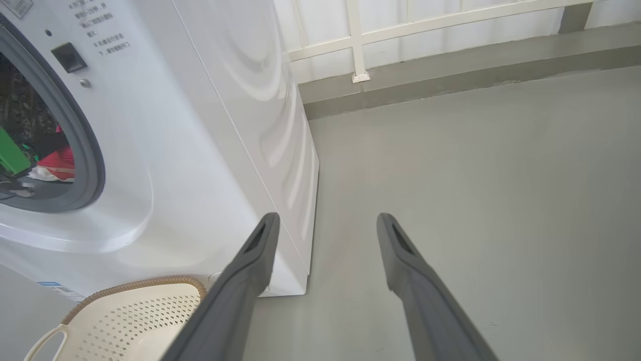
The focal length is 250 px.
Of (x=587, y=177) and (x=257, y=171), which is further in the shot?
(x=587, y=177)

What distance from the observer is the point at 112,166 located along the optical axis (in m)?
0.304

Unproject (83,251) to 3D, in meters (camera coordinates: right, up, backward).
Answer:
(-0.407, -0.086, -0.410)

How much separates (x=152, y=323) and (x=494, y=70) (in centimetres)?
130.4

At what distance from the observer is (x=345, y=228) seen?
60.6 centimetres

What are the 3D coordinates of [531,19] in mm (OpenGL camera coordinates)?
(880, 762, -975)

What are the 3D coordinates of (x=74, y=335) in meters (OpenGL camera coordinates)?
(-0.459, -0.250, -0.435)

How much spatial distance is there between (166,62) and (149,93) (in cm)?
3.4

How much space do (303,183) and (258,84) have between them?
249 mm

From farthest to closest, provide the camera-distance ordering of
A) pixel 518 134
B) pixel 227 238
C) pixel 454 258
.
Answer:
pixel 518 134 → pixel 454 258 → pixel 227 238

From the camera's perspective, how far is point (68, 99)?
9.72 inches

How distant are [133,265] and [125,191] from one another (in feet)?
0.597

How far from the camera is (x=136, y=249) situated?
395mm

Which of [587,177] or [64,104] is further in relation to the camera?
[587,177]

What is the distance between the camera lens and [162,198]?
311mm

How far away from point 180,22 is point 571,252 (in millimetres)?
687

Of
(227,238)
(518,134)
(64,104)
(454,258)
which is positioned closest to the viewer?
(64,104)

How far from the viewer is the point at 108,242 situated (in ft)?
1.296

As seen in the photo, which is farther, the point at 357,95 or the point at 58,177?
the point at 357,95

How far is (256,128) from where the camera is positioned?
0.360 metres

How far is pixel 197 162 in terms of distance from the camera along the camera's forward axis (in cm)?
26.8

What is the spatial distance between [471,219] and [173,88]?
23.11 inches

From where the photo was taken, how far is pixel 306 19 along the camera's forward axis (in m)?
1.023
